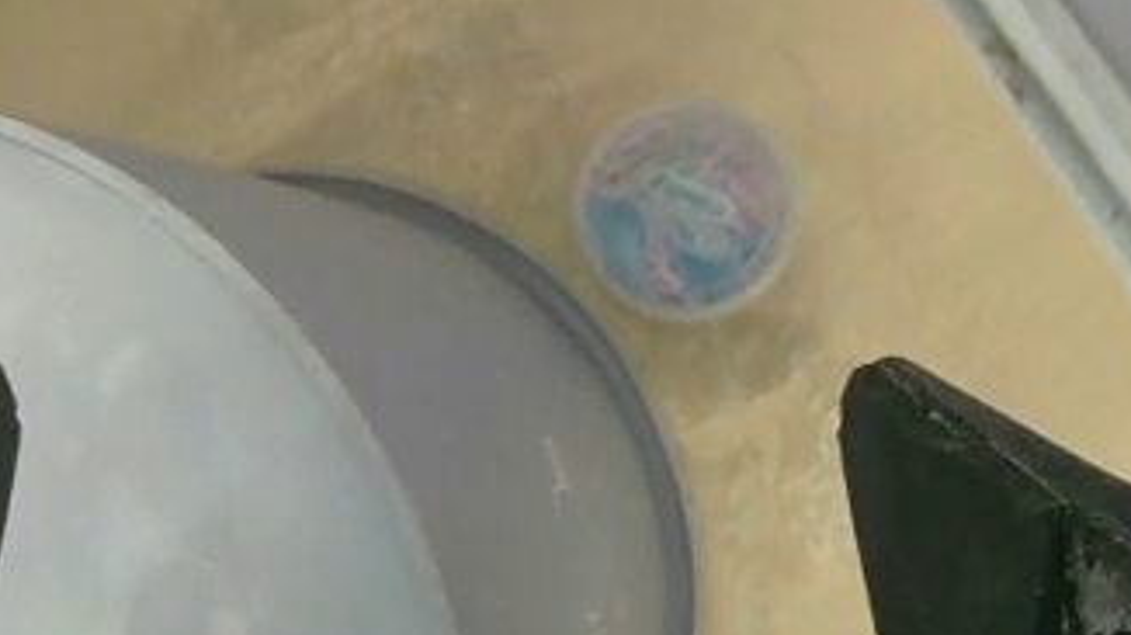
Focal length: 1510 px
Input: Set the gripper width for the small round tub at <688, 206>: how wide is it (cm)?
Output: 6.0 cm
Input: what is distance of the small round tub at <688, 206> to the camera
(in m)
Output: 0.414 m
